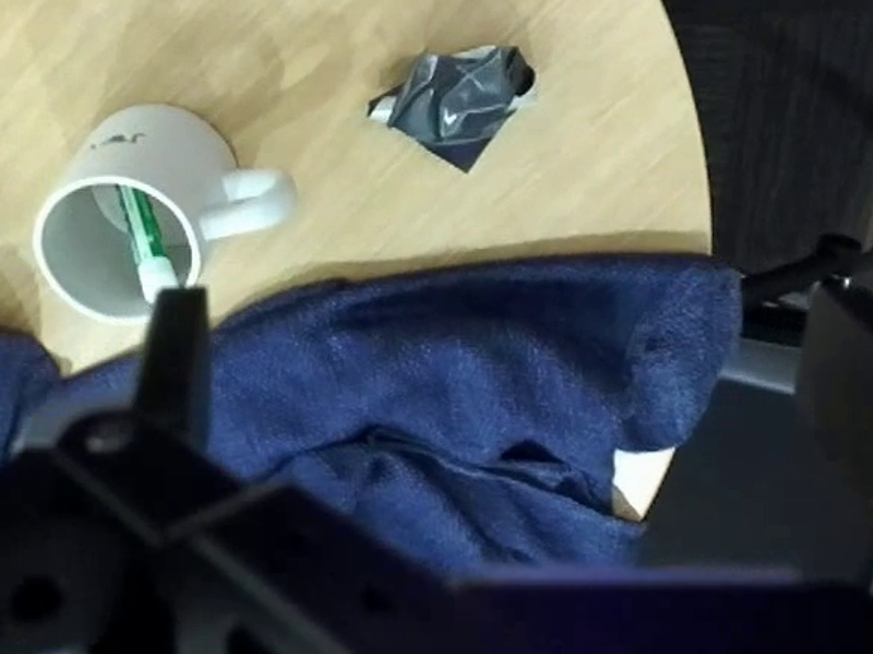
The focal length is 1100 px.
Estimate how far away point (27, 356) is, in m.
0.724
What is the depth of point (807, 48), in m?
1.401
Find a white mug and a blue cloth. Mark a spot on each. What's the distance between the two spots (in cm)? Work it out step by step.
White mug: at (156, 153), depth ≈ 59.1 cm
Blue cloth: at (437, 393), depth ≈ 67.8 cm
Difference in the image plane ≈ 21.6 cm
Depth difference = 67.8 - 59.1 = 8.7 cm
Straight-line distance = √(difference in the image plane² + depth difference²) = √(21.6² + 8.7²) = 23.3 cm
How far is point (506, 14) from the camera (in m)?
0.611
